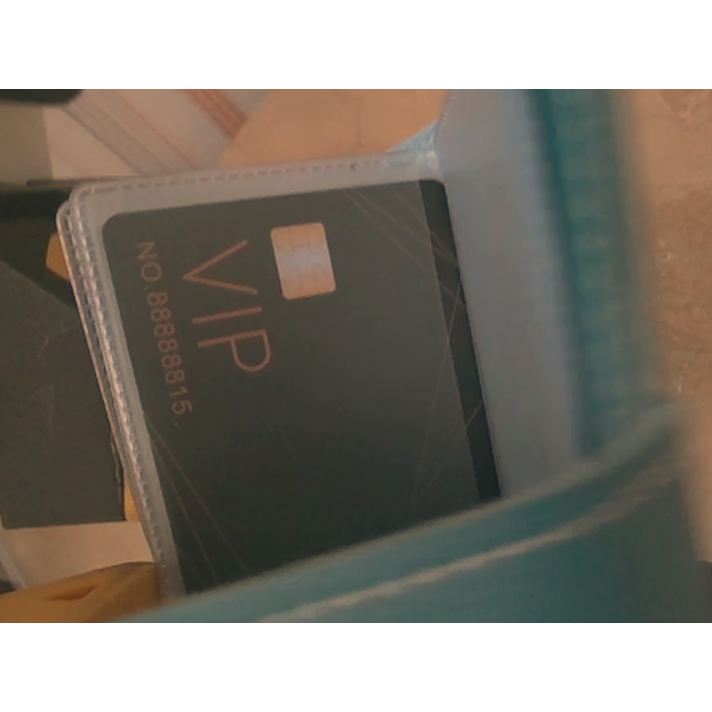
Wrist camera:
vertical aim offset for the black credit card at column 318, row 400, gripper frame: 0.024 meters up
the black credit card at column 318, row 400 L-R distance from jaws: 0.017 meters to the left
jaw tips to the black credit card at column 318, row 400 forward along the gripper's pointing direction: 0.015 meters
